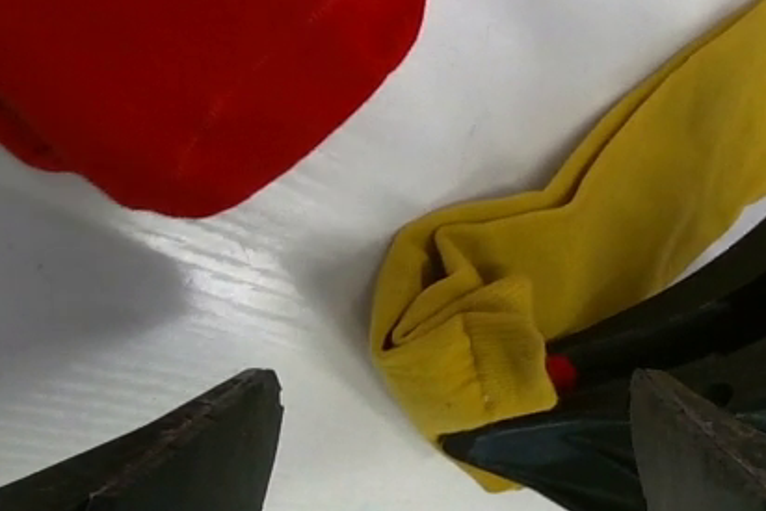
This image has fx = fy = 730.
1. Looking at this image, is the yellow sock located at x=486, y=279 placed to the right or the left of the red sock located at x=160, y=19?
Right.
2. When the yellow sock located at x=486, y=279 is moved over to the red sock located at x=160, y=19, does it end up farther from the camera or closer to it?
Closer.
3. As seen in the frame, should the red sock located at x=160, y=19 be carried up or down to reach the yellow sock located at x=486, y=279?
Down.
